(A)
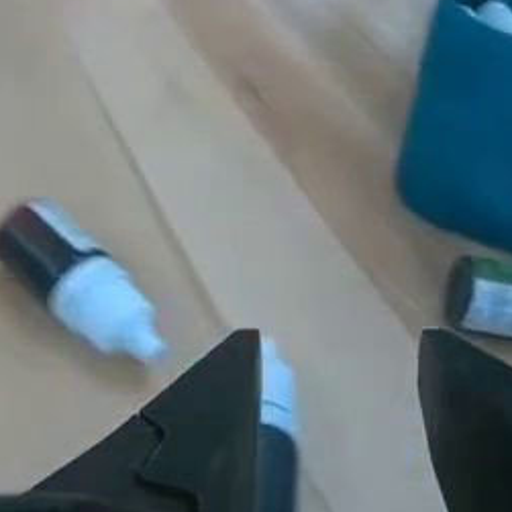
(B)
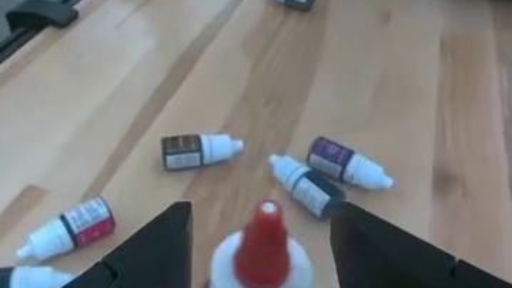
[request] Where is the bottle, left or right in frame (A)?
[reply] left
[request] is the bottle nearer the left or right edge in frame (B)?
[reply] left
